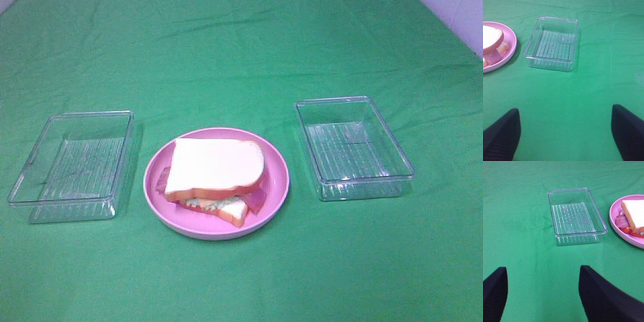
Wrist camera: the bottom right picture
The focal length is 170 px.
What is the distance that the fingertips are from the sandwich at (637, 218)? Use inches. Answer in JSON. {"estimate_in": 15.7}
